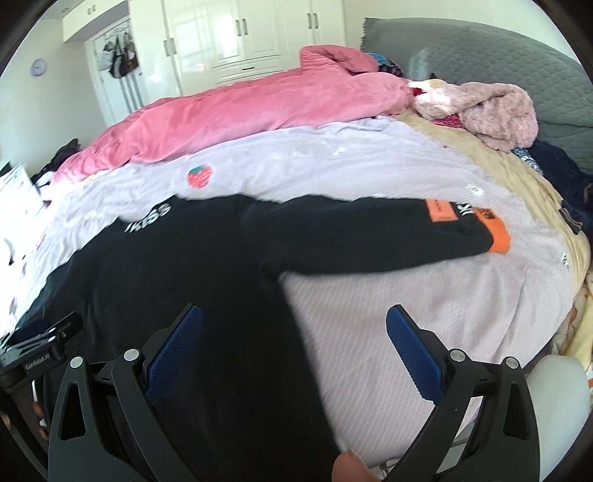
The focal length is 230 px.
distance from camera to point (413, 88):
76 cm
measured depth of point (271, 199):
34 cm
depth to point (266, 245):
25 cm
